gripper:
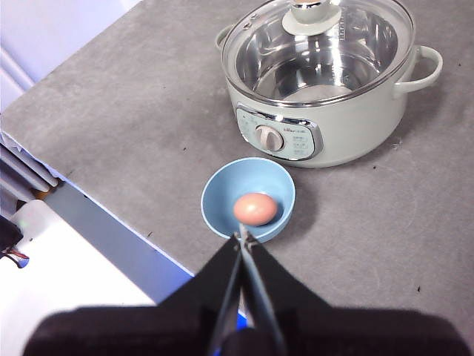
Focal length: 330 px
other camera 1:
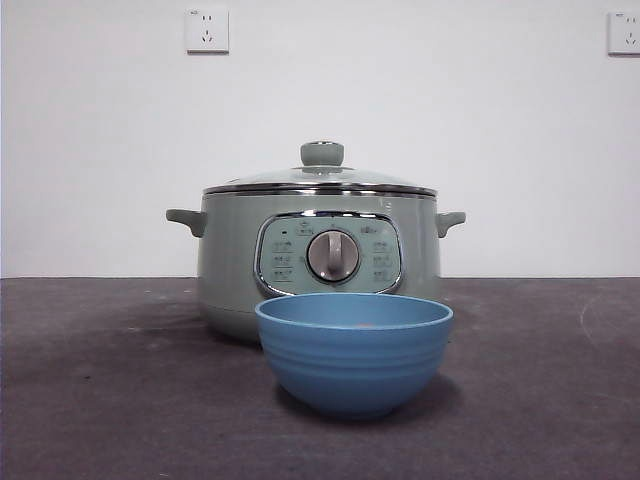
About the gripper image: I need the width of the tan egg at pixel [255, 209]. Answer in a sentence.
A gripper closing on the tan egg at pixel [255, 209] needs an opening of about 0.042 m.
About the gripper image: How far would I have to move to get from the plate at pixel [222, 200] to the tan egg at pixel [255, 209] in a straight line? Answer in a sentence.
As the crow flies, the plate at pixel [222, 200] to the tan egg at pixel [255, 209] is 0.054 m.
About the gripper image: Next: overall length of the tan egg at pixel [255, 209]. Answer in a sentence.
The longest measurement of the tan egg at pixel [255, 209] is around 0.059 m.
